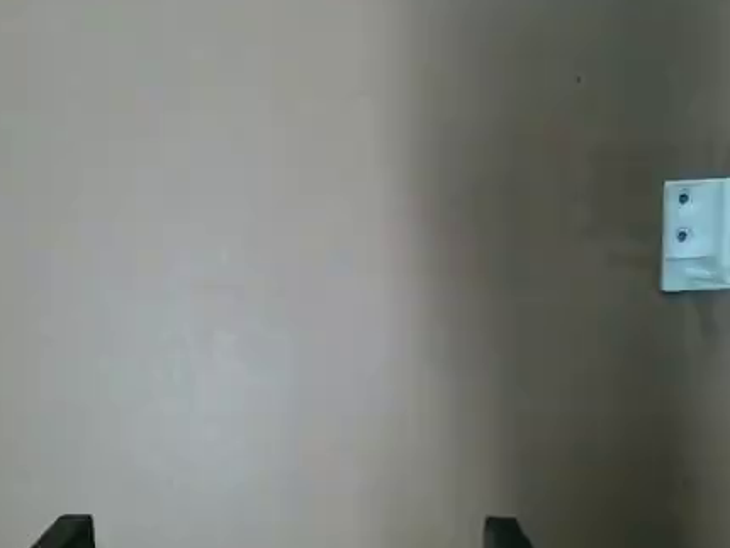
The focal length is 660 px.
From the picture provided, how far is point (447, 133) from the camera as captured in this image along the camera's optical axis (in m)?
0.597

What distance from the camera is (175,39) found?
575 millimetres

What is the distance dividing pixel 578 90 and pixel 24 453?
2.017ft

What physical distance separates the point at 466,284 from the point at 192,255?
0.251 meters

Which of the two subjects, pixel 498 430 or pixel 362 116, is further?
pixel 498 430

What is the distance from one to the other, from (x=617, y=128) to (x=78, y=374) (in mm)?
541

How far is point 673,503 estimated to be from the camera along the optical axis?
2.118 ft

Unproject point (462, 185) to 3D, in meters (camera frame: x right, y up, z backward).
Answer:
(0.087, 0.078, -0.602)

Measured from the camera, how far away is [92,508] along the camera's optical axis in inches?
24.31

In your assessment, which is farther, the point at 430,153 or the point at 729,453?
the point at 729,453

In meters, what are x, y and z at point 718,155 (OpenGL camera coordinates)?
(0.316, 0.106, -0.611)

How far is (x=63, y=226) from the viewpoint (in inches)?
23.11

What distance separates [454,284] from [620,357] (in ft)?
0.569

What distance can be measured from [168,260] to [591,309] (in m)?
0.392

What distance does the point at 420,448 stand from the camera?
627 mm

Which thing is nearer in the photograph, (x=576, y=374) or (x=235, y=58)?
(x=235, y=58)

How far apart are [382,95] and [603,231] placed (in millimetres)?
234

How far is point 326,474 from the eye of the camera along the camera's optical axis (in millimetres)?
625

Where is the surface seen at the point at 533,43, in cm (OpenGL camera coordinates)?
(14.6, 20.0, -59.2)

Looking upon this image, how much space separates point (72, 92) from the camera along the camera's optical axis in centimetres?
57.5

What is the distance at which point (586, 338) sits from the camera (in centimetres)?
62.3
